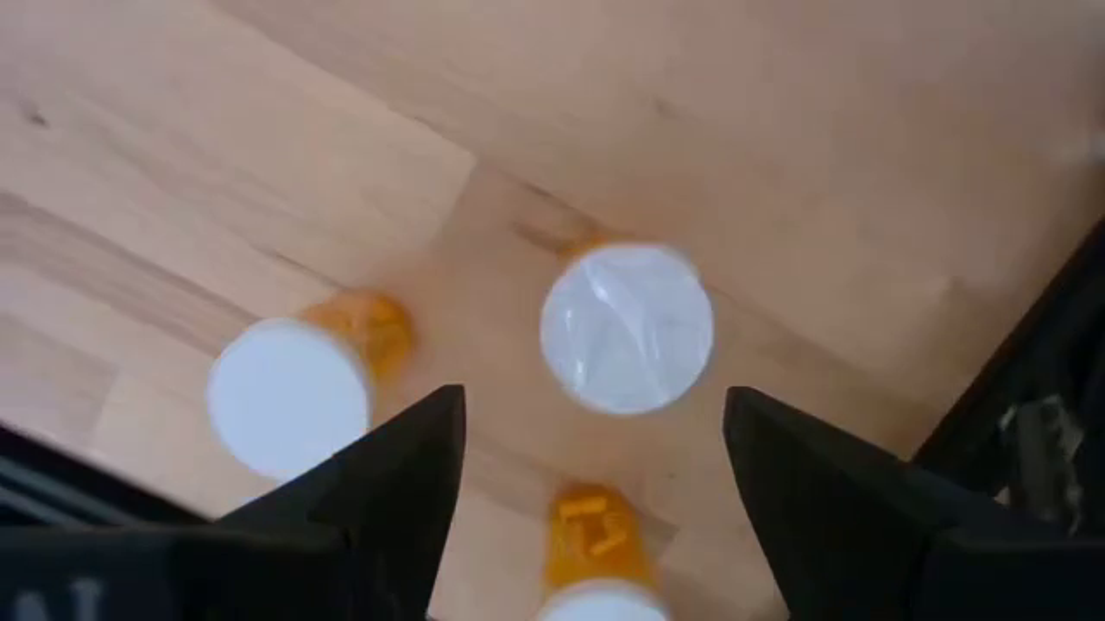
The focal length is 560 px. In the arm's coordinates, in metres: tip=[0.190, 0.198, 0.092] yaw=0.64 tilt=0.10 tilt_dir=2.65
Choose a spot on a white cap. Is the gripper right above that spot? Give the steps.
White cap: at (289, 388)
Spot straight below the gripper: (597, 329)
Offset right in the image ≈ -0.087 m
Offset up in the image ≈ -0.018 m
Image right, in the arm's axes = (cos(yaw), sin(yaw)) = (cos(0.64), sin(0.64)) = (0.802, 0.597)
Image up, in the arm's axes = (-sin(yaw), cos(yaw)) = (-0.597, 0.802)
Move = offset right · image right + offset up · image up = -0.087 · (0.802, 0.597) + (-0.018) · (-0.597, 0.802) = (-0.059, -0.066) m
Goal = tip + move = (0.190, 0.198) + (-0.059, -0.066) = (0.131, 0.132) m
Length of the move = √((-0.059)² + (-0.066)²) = 0.089 m
Lined up (within 0.02 m)? 0.089 ≥ 0.02, so no
